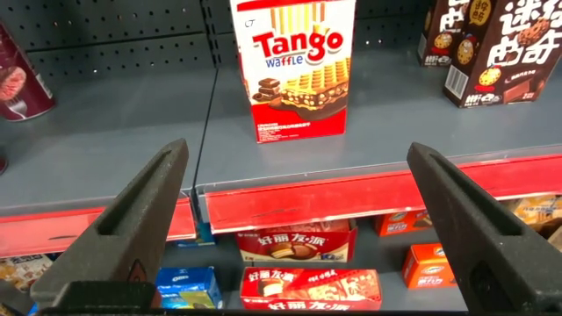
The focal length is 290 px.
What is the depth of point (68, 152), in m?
0.330
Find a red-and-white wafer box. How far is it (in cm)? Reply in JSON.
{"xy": [294, 66], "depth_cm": 26.7}
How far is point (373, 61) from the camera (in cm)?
45.9
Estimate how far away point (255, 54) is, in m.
0.252
